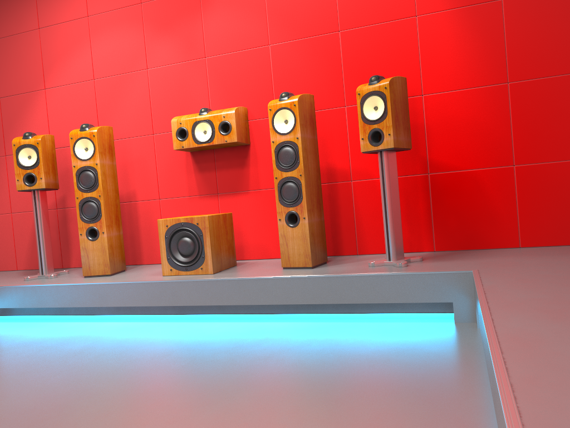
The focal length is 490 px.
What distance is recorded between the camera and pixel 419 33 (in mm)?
3127

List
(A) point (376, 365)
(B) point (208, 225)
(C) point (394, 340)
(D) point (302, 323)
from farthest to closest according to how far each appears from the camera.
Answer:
(B) point (208, 225) > (D) point (302, 323) > (C) point (394, 340) > (A) point (376, 365)

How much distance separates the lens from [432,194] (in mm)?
3155

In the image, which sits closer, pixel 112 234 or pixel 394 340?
pixel 394 340

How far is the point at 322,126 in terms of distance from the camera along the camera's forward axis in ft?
11.0

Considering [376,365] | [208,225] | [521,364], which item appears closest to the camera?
[521,364]

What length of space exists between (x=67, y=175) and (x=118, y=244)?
1.01m

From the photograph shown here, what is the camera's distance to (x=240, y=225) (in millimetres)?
3599

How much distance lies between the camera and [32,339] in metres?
2.81

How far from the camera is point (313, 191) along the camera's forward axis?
9.69 feet

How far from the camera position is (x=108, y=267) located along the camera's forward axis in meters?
3.35

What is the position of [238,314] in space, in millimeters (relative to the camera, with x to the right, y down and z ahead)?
(-280, 606, 2979)

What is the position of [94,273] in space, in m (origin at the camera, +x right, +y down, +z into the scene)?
(-1.30, 0.40, 3.37)

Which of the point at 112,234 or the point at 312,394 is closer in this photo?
the point at 312,394

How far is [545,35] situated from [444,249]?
1.40 metres

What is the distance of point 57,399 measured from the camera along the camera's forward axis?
1.83 m

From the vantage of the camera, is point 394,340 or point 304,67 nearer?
point 394,340

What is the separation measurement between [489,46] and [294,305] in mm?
1955

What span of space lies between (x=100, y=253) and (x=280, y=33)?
1.95 metres

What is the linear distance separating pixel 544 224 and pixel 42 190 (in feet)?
11.2

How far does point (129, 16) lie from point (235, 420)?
10.9 feet

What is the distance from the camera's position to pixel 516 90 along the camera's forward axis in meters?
2.97

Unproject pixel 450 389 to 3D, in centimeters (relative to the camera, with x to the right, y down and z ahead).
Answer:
(54, 57, 162)
